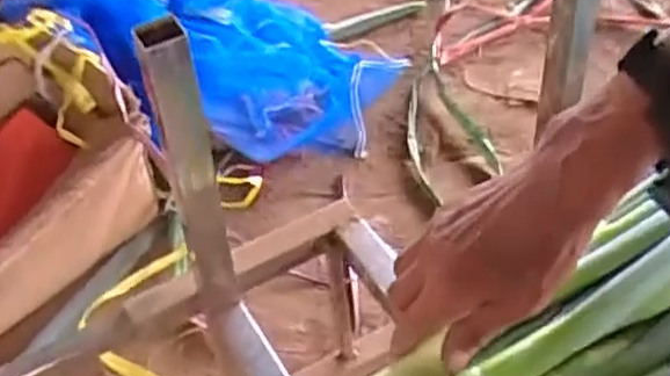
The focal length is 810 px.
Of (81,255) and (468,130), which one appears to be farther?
(468,130)

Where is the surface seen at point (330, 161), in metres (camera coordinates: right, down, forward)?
(-0.006, -0.034, 1.035)

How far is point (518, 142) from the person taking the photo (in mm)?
1066

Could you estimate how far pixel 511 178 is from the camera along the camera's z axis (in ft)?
1.53

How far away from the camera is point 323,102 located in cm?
106.8

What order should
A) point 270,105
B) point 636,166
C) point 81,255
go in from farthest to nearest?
point 270,105 > point 81,255 > point 636,166

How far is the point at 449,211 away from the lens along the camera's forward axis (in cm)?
49.6

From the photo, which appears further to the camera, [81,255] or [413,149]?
[413,149]

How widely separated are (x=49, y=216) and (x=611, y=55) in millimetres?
820

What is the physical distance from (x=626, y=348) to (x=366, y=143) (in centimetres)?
55.5

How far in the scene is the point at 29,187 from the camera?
831 millimetres

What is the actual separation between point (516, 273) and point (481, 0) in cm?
94.1

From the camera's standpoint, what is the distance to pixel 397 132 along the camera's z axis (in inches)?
43.17

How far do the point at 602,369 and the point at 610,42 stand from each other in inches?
30.15

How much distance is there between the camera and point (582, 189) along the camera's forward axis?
43.4 cm

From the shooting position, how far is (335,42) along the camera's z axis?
1.18 meters

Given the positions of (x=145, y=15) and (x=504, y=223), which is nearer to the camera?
(x=504, y=223)

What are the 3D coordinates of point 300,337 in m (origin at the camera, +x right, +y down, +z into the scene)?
(-0.036, 0.157, 0.848)

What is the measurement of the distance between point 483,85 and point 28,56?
2.078 feet

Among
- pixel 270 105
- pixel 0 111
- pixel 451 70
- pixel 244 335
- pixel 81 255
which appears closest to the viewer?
pixel 244 335

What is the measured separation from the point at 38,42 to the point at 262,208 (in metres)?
0.32

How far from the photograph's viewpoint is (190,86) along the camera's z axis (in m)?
0.46

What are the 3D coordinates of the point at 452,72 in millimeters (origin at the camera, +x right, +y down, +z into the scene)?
(170, -168, 1183)
